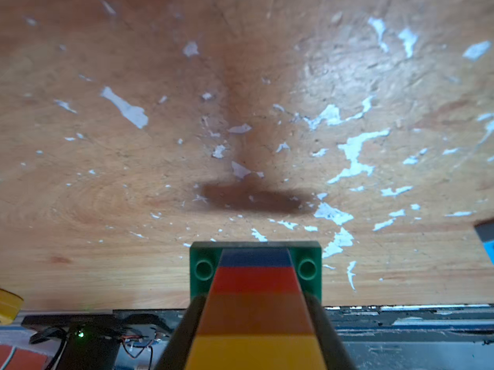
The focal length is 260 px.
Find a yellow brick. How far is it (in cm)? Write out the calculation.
Location: (267, 368)
Edges: (184, 368), (325, 368)
Size in pixels = 325 - 184 = 141 px
Physical size ≈ 3.2 cm
Distance from the camera = focal length * physical size / size in pixels = 260 * 3.2 / 141 = 5.9 cm
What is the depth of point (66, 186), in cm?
14.1
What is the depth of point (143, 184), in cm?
13.7
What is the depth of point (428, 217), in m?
0.14
